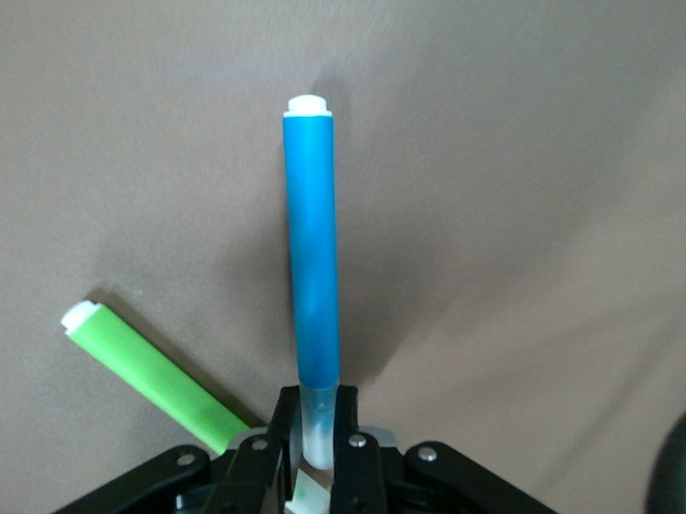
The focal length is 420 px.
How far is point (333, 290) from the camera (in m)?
0.141
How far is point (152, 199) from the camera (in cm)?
14.7
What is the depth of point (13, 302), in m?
0.151
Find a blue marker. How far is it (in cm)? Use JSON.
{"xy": [308, 122], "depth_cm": 12.1}
